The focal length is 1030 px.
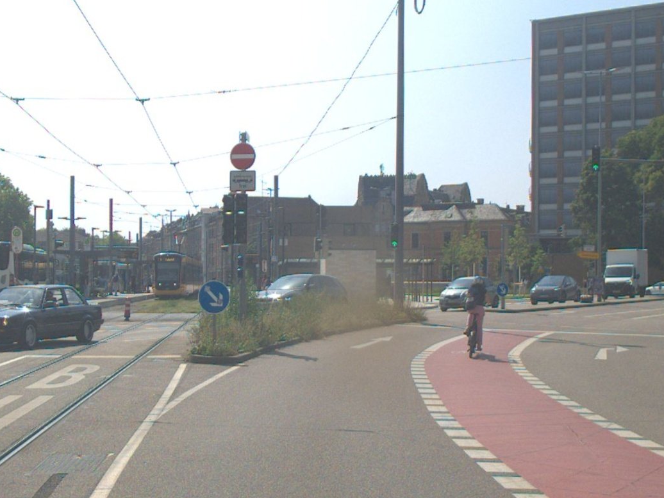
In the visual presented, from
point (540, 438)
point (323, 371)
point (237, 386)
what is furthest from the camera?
point (323, 371)

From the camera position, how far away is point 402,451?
9.30 metres

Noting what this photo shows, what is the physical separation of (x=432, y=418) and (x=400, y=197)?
1011 inches

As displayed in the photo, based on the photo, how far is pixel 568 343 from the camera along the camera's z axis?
26335 mm

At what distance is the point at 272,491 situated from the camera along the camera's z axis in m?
7.33

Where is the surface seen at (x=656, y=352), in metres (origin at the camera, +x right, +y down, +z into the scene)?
(7.39, 2.26, 24.28)

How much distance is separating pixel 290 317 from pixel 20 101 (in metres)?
8.36

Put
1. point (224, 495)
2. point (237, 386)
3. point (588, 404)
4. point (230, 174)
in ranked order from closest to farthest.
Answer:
point (224, 495)
point (588, 404)
point (237, 386)
point (230, 174)

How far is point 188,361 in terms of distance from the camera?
59.6ft

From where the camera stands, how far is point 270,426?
10496 millimetres

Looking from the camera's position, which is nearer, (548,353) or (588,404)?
(588,404)

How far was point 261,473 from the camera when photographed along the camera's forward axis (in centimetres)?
800

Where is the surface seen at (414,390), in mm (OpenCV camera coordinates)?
(1165, 1913, 14766)

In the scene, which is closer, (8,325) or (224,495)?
(224,495)

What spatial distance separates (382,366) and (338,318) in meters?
10.6

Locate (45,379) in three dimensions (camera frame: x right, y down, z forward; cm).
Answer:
(-420, 182, 1491)

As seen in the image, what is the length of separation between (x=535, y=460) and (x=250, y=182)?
608 inches

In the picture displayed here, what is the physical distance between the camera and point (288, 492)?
720 cm

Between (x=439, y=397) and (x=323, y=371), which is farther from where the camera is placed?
(x=323, y=371)

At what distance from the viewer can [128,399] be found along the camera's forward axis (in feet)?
41.2

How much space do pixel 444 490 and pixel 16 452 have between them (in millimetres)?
3665

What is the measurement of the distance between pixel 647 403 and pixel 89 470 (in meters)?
8.24

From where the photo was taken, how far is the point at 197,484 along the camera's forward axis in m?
7.45
